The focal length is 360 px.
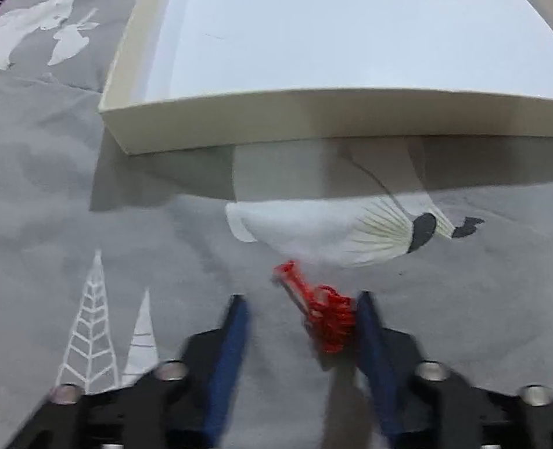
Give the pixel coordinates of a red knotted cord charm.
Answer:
(329,320)

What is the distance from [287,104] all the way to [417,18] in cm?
14.5

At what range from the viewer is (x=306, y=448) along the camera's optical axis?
0.110m

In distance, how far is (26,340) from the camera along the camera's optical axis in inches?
4.94

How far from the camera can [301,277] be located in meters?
0.134

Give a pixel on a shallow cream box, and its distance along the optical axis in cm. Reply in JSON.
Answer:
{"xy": [358, 119], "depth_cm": 14.5}

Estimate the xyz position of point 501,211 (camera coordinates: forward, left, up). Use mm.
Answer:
(143, -103, 6)

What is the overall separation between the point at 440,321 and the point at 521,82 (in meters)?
0.168

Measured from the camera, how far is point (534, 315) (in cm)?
12.2

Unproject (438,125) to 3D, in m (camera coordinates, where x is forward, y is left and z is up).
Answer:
(0.150, -0.075, 0.046)

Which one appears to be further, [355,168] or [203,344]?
[355,168]

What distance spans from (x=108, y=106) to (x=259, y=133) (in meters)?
0.067

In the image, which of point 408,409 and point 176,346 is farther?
point 176,346

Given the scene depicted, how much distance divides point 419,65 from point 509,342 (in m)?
0.155

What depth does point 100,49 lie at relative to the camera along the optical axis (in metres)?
0.198

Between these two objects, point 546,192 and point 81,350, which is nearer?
point 81,350

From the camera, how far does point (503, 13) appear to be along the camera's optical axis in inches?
8.34

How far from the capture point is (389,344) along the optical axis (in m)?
0.090

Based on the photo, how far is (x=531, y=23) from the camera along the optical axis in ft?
0.684
